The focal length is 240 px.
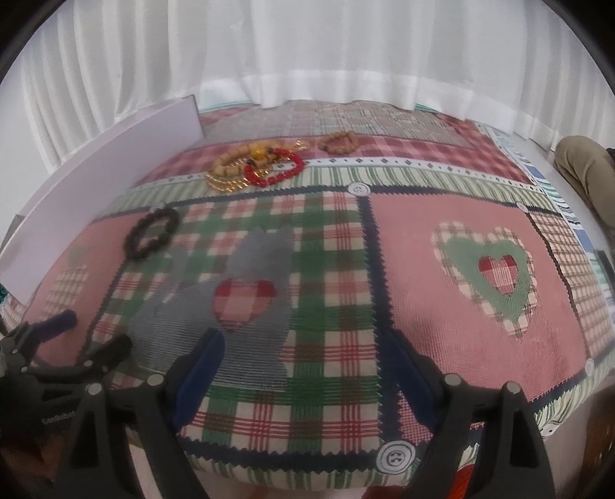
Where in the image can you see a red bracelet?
(298, 166)

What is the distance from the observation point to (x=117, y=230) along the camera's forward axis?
237 millimetres

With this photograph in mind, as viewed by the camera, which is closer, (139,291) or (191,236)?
(139,291)

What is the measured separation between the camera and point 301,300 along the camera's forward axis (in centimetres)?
16.0

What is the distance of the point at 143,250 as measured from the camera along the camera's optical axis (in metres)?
0.204

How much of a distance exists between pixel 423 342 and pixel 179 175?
361 millimetres

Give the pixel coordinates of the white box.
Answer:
(96, 192)

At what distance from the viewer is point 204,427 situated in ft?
0.346

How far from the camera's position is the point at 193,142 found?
37.2cm

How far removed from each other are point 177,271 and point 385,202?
204 mm

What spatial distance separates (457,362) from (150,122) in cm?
49.3

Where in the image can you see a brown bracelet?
[325,143]

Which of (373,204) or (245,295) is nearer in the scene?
(245,295)

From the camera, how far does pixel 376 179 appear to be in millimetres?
244

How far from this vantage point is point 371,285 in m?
0.163

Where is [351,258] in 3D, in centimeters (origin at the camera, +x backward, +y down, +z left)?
(-17.8, -0.5, -3.7)

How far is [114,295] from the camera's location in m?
0.172

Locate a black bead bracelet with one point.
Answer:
(167,215)

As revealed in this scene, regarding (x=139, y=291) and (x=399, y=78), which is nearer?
(x=139, y=291)

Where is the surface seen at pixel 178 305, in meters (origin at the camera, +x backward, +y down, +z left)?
(-0.162, 0.031, 0.097)

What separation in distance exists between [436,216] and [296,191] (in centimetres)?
14.6
